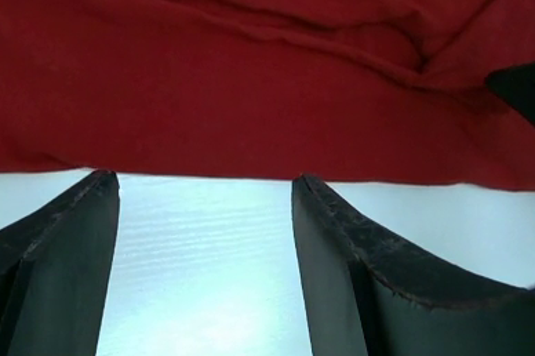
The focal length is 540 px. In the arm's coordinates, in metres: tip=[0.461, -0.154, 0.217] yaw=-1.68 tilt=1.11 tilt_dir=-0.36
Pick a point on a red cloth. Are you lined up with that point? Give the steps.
Red cloth: at (25, 28)
Where the gripper would land if it went straight down: (66, 193)
Offset right in the picture ≈ -0.030 m
Offset up in the picture ≈ 0.094 m
Picture right, in the arm's axes = (cos(yaw), sin(yaw)) = (cos(-1.68), sin(-1.68)) = (-0.109, -0.994)
Picture up, in the arm's axes = (-sin(yaw), cos(yaw)) = (0.994, -0.109)
Move = offset right * picture right + offset up * picture up = -0.030 * (-0.109, -0.994) + 0.094 * (0.994, -0.109) = (0.097, 0.020) m
New position = tip + move = (0.461, -0.154) + (0.097, 0.020) = (0.558, -0.134) m
Length of the move = sqrt(0.097^2 + 0.020^2) = 0.099 m
Lined up (within 0.02 m)? 0.099 >= 0.02, so no
